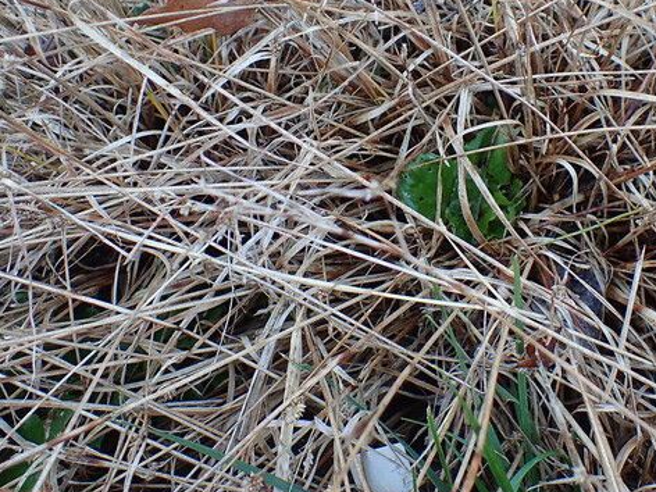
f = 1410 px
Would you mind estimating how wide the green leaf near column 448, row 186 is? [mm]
57 mm

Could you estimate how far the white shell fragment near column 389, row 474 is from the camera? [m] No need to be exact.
0.61 m

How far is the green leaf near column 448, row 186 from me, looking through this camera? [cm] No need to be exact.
65 cm

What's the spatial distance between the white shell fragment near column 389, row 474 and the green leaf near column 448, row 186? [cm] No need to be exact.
13 cm

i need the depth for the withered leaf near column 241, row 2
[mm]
666 mm

